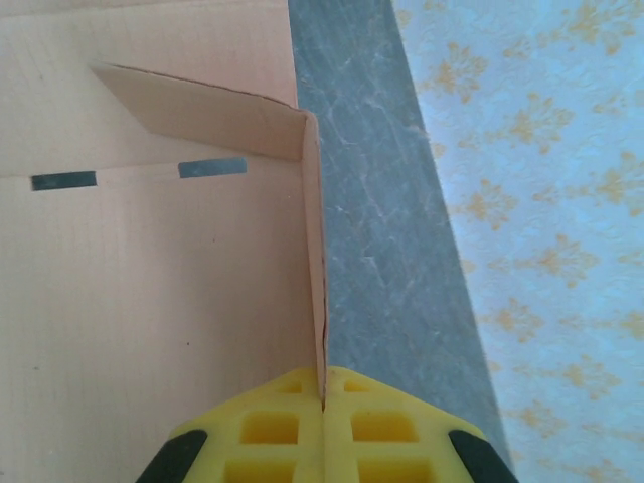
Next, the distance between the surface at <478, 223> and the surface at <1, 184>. I'd say 42.5 centimetres.
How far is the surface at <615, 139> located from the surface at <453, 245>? Around 17.4 centimetres.
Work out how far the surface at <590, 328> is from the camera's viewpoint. Estimated at 41.1 centimetres.
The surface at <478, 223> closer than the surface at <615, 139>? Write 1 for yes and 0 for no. 0
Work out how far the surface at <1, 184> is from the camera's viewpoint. Approximately 10.7 centimetres.
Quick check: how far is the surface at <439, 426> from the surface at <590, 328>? They're about 43.7 centimetres apart.
